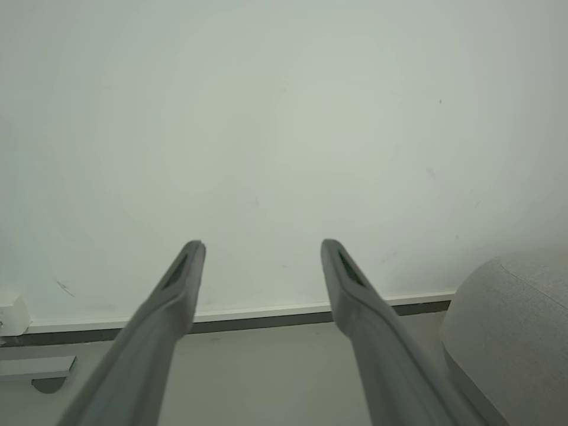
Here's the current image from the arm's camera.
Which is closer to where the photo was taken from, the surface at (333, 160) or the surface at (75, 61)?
surface at (75, 61)
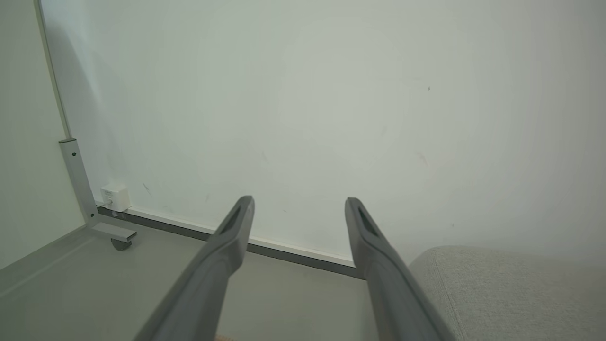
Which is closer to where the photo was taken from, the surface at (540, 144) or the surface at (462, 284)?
surface at (462, 284)
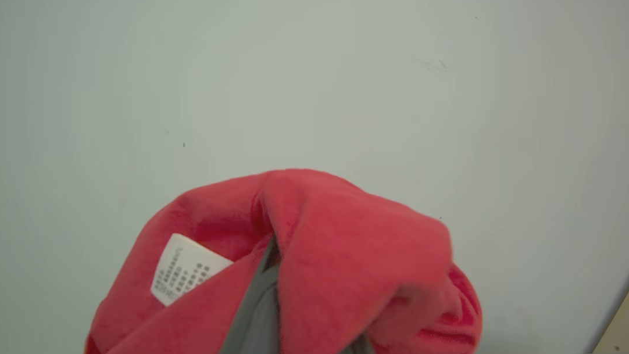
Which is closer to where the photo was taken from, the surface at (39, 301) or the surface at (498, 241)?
surface at (39, 301)
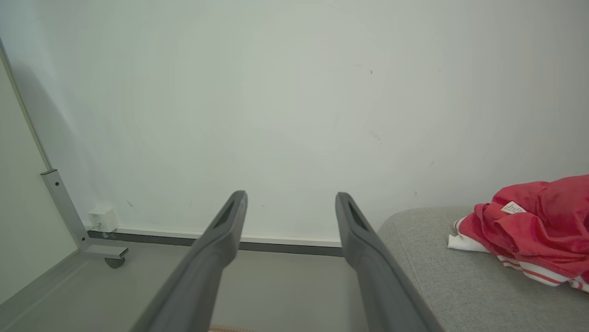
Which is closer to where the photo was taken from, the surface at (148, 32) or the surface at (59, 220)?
surface at (148, 32)
